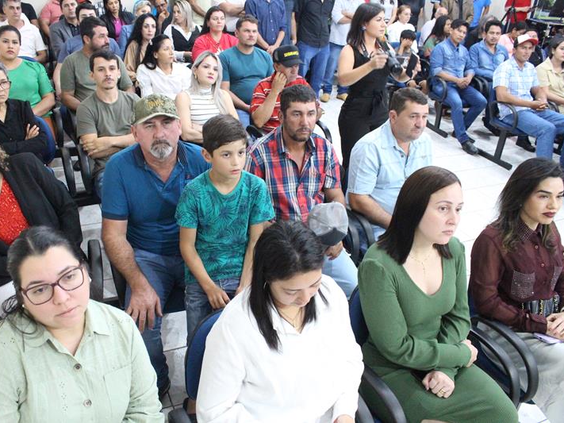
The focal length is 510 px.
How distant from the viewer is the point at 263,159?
8.47 ft

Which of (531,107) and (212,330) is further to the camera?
(531,107)

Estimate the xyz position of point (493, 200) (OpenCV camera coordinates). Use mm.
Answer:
(1773, -93, 4357)

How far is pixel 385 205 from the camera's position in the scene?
2798mm

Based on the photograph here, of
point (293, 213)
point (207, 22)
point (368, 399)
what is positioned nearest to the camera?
point (368, 399)

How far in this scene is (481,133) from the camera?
594 cm

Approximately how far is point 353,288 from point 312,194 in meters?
0.55

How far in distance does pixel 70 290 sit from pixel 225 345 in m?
0.44

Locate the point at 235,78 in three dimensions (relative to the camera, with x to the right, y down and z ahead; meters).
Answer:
(-0.38, -1.08, 4.19)

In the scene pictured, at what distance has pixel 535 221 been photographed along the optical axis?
2.14m

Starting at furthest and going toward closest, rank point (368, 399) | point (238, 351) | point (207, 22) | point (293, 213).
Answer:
point (207, 22), point (293, 213), point (368, 399), point (238, 351)

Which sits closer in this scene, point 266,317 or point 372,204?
point 266,317

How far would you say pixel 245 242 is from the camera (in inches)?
87.9

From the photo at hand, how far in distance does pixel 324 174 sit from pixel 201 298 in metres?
0.97

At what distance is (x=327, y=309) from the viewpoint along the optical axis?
1.60 meters

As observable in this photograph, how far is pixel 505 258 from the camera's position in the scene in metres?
2.08

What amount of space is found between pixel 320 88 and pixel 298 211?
450 centimetres

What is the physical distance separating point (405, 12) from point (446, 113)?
5.33 ft

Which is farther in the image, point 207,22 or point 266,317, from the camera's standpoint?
point 207,22

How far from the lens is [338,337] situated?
160 centimetres

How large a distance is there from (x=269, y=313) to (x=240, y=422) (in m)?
0.32

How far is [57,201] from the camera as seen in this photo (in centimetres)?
233

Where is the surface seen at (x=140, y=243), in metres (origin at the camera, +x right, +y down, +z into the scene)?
(-0.65, 0.15, 2.35)
